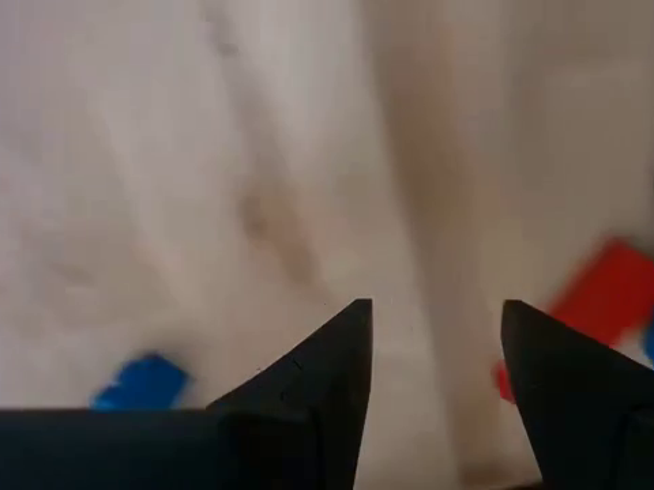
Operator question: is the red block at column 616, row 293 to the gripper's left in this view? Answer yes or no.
no
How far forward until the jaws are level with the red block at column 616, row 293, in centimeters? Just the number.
5.6
